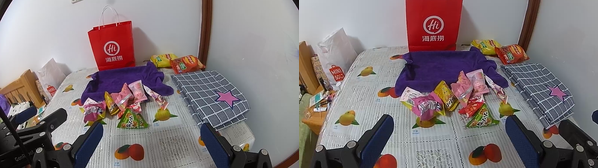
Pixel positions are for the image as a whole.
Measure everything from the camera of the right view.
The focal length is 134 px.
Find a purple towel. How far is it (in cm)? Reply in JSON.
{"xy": [439, 65], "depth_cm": 54.9}
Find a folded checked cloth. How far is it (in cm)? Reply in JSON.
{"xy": [539, 87], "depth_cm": 44.7}
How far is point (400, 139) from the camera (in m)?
0.28
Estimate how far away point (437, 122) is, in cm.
33.9
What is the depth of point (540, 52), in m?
0.67
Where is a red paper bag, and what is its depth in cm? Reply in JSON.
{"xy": [433, 24], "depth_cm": 52.6}
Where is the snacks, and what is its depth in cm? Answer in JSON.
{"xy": [452, 98], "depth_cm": 37.7}
